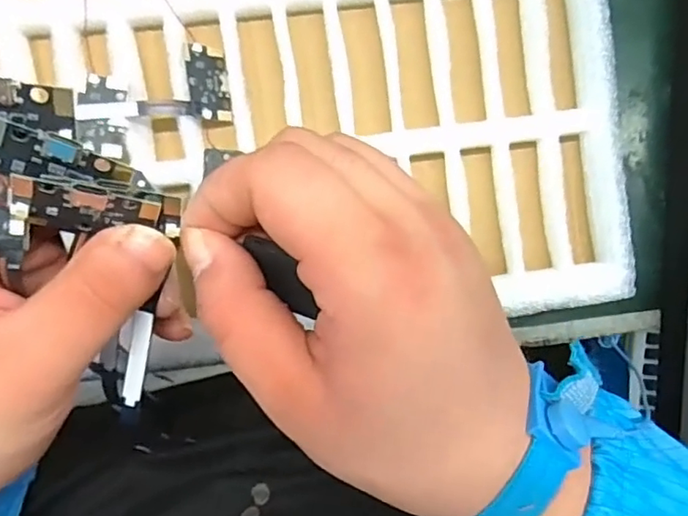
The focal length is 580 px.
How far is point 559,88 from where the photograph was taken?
0.30m

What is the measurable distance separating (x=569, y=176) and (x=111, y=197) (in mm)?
225

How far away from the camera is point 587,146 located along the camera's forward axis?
0.918 ft

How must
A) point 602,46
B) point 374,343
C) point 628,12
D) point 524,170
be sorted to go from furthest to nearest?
1. point 628,12
2. point 524,170
3. point 602,46
4. point 374,343

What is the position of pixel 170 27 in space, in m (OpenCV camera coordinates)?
(-0.079, -0.107, 0.287)

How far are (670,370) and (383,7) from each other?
0.26 metres

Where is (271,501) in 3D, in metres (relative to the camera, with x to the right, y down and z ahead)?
(-0.032, 0.113, 0.271)

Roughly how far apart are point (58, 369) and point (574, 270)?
22.3 cm

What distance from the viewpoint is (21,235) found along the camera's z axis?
178mm

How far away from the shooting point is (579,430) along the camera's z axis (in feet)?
0.59

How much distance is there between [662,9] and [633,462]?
0.951 ft

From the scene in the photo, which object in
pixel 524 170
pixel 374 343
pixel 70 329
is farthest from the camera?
pixel 524 170

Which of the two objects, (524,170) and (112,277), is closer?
(112,277)

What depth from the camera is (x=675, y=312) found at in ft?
1.06

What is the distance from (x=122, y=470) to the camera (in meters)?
0.29

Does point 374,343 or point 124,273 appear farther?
point 124,273

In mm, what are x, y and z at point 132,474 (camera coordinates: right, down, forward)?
(-98, 103, 287)

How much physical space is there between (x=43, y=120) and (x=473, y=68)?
0.671 ft

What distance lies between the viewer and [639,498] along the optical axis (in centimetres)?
18.5

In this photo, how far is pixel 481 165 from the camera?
0.974 ft

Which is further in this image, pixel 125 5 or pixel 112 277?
pixel 125 5

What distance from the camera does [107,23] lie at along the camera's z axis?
28.9 cm

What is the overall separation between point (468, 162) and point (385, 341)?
0.18 m
